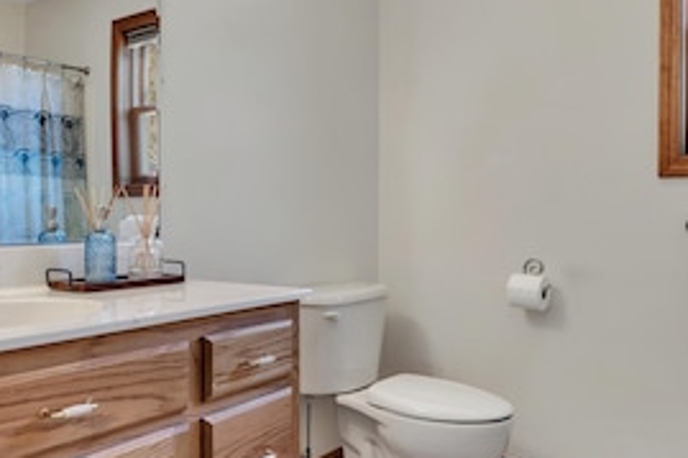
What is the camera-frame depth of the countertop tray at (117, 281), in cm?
155.3
